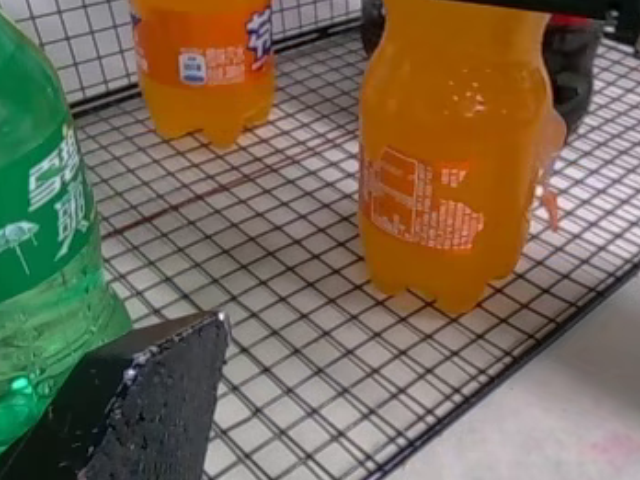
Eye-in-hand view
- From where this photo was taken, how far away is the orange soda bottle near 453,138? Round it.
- ~21 centimetres
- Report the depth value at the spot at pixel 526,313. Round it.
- ~26 centimetres
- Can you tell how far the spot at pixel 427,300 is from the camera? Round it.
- ~26 centimetres
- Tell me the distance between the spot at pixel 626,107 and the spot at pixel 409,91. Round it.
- ~22 centimetres
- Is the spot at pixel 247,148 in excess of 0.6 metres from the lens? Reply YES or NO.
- NO
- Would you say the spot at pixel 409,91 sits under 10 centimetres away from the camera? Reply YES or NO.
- NO
